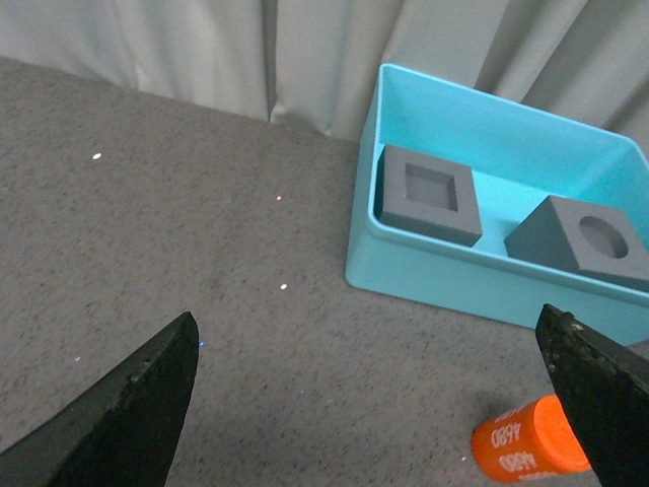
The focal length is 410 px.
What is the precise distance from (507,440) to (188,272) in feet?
0.926

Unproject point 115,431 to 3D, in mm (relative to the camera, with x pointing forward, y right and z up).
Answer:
(66, -35, -30)

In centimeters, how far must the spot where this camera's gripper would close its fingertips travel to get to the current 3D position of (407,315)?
28.9

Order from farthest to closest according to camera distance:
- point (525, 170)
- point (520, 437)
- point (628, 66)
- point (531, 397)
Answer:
point (525, 170) → point (628, 66) → point (531, 397) → point (520, 437)

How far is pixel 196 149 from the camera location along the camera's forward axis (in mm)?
447

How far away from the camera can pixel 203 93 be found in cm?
48.5

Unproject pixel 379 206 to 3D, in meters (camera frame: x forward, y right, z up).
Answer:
(0.351, 0.048, 0.038)

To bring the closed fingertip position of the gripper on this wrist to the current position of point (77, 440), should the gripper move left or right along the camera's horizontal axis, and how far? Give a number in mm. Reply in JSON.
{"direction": "left", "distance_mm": 48}

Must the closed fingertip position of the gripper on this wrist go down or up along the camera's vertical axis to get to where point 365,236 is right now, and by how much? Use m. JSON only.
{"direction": "up", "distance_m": 0.029}

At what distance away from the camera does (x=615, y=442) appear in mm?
77

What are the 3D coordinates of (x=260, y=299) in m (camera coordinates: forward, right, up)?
(0.355, -0.056, -0.043)

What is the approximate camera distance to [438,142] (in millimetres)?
507

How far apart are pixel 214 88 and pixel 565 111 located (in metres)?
0.419

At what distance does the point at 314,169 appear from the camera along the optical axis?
471 millimetres

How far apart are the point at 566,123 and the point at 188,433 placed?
50.9 centimetres

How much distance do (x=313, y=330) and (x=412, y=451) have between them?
122 millimetres

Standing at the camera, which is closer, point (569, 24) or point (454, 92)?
point (569, 24)

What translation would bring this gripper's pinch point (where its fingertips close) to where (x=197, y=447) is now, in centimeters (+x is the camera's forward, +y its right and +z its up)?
(17.5, -9.8, -11.8)

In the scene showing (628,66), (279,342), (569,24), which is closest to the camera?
(279,342)

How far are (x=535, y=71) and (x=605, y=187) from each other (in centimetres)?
18.0

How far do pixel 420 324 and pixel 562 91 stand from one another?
326 millimetres

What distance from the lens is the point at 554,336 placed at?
0.306 feet

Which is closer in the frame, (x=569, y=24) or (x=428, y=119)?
(x=569, y=24)

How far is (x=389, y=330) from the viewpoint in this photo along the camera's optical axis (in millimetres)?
366

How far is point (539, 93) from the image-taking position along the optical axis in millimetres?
475

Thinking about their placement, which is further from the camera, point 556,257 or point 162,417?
point 556,257

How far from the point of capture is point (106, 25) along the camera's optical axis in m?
0.433
